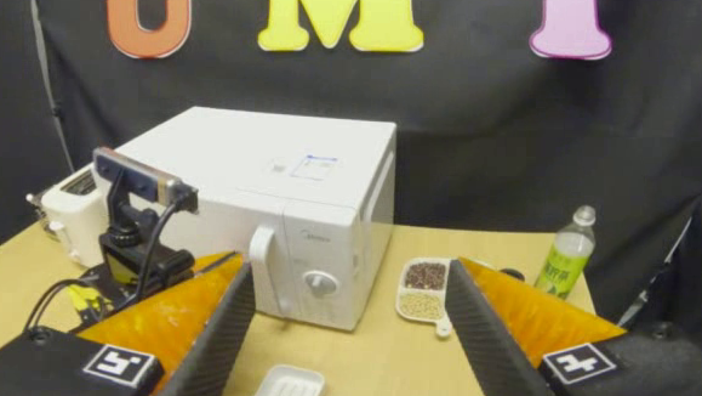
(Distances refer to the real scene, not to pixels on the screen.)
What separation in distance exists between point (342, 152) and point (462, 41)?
1.203 feet

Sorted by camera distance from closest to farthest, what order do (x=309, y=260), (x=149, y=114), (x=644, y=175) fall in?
(x=309, y=260) → (x=644, y=175) → (x=149, y=114)

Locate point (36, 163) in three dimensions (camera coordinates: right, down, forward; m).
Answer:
(-0.978, -0.056, 0.926)

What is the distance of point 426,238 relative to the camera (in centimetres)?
72.3

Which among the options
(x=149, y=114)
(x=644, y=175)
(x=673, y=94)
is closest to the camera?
(x=673, y=94)

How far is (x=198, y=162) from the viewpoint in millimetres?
526

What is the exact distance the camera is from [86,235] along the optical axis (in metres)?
0.554

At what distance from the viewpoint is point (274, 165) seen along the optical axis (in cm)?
51.5

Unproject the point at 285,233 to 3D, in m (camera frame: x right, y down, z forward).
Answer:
(-0.073, 0.047, 0.435)

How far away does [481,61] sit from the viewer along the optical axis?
0.675 m

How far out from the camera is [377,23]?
0.702 meters

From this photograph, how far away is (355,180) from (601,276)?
0.845 metres

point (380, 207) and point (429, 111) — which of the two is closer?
point (380, 207)

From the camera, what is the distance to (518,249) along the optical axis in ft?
2.217

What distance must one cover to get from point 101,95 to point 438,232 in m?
0.972

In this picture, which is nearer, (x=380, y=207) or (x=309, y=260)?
(x=309, y=260)

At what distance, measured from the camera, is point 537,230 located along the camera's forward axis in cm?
85.0

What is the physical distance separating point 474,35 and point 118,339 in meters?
0.753

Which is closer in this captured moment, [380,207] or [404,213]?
[380,207]

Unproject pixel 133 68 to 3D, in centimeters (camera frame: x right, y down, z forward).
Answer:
(-58.9, -36.5, 87.5)

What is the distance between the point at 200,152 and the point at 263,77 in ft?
1.173

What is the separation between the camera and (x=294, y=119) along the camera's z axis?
2.207 ft

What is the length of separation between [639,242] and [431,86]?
727 mm
